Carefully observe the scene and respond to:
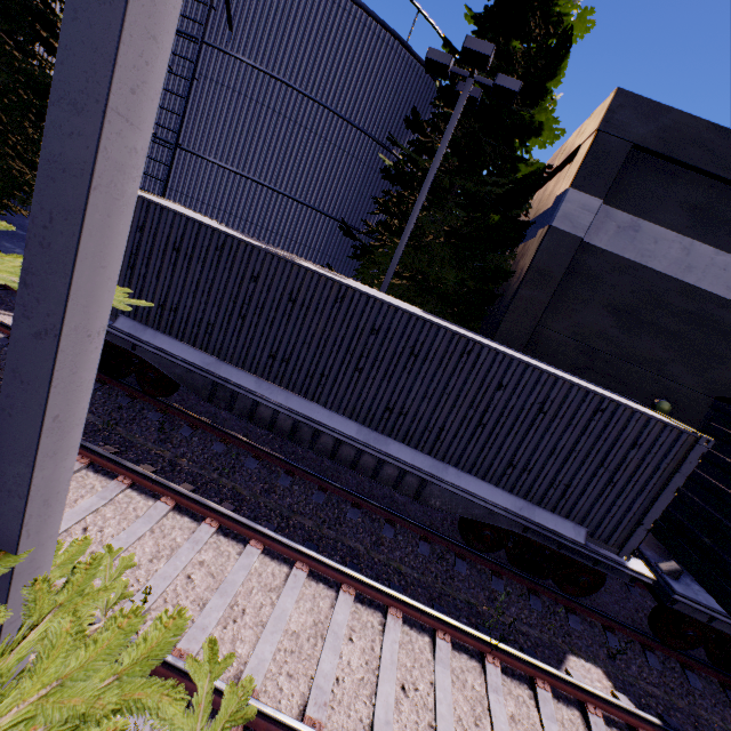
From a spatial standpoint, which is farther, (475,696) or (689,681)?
(689,681)

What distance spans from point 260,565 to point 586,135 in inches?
507

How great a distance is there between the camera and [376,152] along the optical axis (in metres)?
13.7

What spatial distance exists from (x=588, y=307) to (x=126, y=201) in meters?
11.7

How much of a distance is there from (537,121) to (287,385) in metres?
11.7

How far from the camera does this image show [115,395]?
310 inches

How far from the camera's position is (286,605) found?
4.90 m

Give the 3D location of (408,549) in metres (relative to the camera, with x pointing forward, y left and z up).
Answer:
(7.07, -0.83, -3.57)

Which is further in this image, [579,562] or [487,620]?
[579,562]

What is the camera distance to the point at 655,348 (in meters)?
10.4

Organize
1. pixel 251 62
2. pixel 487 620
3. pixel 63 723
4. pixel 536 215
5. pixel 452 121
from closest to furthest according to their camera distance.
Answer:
pixel 63 723, pixel 487 620, pixel 452 121, pixel 251 62, pixel 536 215

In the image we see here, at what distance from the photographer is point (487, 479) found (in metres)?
6.97

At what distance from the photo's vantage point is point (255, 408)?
7.37 metres

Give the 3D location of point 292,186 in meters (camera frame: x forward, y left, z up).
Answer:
(12.87, 2.55, 6.29)

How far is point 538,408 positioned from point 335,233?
413 inches

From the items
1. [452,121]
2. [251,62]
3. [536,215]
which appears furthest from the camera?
[536,215]

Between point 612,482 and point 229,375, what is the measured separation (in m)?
7.47

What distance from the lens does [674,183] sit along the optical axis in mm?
9547

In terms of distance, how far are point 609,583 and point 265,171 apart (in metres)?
15.4

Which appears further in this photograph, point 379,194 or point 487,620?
point 379,194

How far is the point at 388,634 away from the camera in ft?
16.7

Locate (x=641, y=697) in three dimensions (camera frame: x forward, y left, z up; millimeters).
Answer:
(6031, -4552, -5475)

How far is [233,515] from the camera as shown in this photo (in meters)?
5.68
